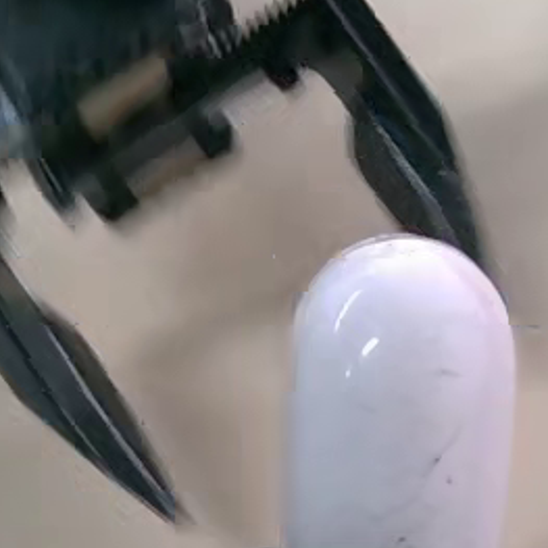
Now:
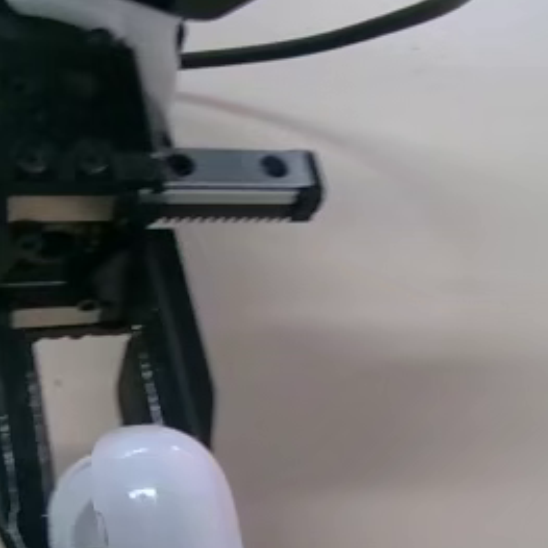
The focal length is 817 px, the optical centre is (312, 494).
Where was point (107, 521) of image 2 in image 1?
moved
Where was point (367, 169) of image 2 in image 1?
out of view
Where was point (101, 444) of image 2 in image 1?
moved
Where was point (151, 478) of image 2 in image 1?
moved
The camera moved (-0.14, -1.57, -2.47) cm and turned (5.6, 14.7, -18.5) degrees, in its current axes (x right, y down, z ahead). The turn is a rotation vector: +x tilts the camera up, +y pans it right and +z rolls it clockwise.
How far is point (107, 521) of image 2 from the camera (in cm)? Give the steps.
Same point in image 1: it moved, so can't triangulate
Depth ≈ 10.6 cm
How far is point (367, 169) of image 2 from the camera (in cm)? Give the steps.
Same point in image 1: out of view, so can't triangulate
Depth ≈ 27.3 cm
